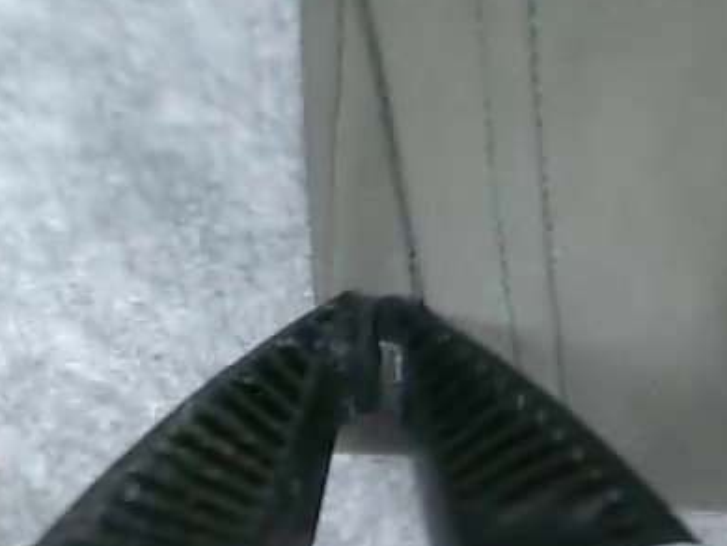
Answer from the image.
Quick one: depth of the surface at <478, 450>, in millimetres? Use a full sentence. The surface at <478, 450> has a depth from the camera of 101 mm.
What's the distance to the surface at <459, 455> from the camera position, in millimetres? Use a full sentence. From where the picture was taken, the surface at <459, 455> is about 101 mm away.
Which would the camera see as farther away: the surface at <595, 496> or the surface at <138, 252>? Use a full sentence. When the surface at <595, 496> and the surface at <138, 252> are compared by camera distance, the farther is the surface at <138, 252>.
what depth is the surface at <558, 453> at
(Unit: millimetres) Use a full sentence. The camera's distance to the surface at <558, 453> comes out to 98 mm.
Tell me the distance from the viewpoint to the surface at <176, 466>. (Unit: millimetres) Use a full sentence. Measured from the camera, the surface at <176, 466> is 98 mm away.
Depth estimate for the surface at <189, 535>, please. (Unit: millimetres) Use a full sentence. The distance from the camera to the surface at <189, 535> is 91 mm.
